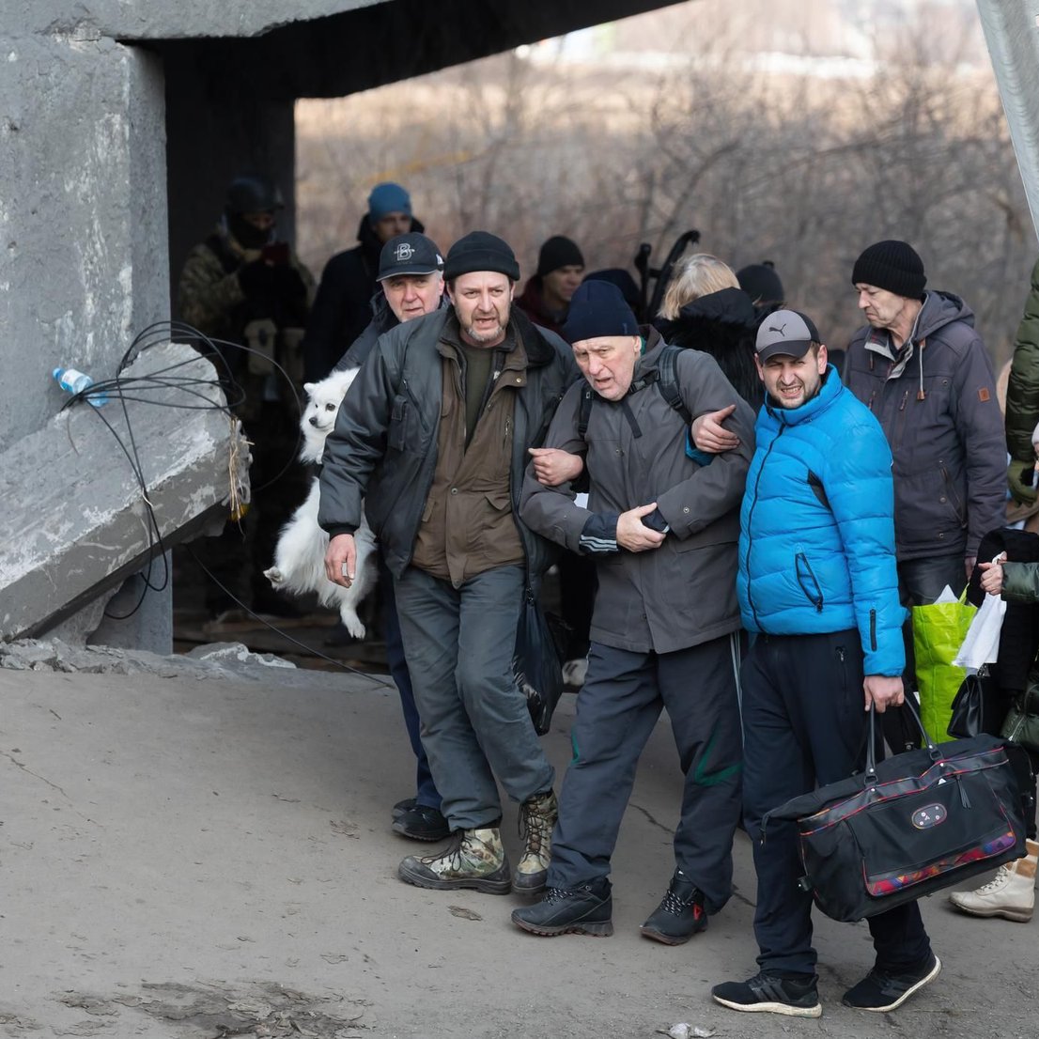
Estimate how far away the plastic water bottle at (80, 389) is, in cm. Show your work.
Edge pixels: (52, 371), (108, 400)
Actual size ≈ 23.9 cm
Apparent size = sqrt((108 - 52)^2 + (400 - 371)^2) = 63 px
Focal length ≈ 3550 px
Distance = focal length * actual size / apparent size = 3550 * 23.9 / 63 = 1346.7 cm
